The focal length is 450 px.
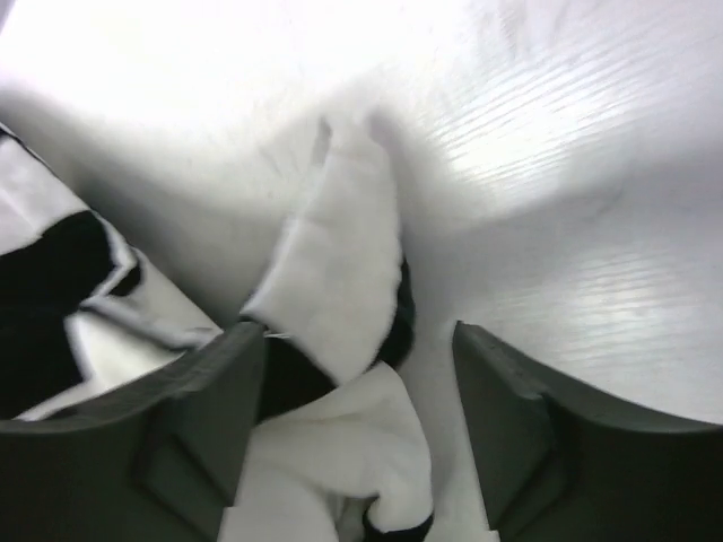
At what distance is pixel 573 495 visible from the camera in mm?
65

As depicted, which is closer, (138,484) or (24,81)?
(138,484)

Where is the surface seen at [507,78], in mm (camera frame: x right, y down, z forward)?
(66, -85, 197)

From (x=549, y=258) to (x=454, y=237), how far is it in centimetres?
4.9

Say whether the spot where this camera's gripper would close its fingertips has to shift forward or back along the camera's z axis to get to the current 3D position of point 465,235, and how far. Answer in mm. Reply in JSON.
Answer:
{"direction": "forward", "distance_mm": 84}

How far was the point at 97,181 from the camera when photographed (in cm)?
42.2

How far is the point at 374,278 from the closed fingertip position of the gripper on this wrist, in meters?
0.070

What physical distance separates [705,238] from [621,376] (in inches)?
2.91

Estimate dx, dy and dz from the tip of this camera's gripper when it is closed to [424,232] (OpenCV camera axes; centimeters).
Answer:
(3.9, -3.9, 9.7)

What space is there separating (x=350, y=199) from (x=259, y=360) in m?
0.099

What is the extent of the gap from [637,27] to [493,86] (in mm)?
57

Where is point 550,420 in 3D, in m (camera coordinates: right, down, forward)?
(0.032, 0.025, 0.073)

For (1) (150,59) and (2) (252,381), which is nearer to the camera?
(2) (252,381)

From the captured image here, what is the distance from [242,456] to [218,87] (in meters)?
0.253

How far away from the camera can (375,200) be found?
218mm

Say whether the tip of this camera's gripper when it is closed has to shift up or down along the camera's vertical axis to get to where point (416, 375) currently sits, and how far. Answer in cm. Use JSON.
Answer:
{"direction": "down", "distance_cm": 4.8}

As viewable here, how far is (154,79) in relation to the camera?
0.328 meters

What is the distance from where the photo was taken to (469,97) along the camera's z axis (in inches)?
8.21

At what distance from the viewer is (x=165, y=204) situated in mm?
374

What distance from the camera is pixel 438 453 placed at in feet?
0.959

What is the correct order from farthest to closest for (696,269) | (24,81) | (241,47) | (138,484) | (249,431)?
(24,81) > (241,47) > (696,269) > (249,431) > (138,484)

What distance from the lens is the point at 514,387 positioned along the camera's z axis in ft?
0.289

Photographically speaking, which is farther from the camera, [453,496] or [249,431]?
[453,496]

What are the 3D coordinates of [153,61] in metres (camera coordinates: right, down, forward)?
(-0.151, -0.153, 0.323)

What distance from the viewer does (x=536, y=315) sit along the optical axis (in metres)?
0.226

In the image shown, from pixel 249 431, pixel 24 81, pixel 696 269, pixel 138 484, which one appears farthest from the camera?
pixel 24 81

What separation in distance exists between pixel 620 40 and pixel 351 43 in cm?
12.6
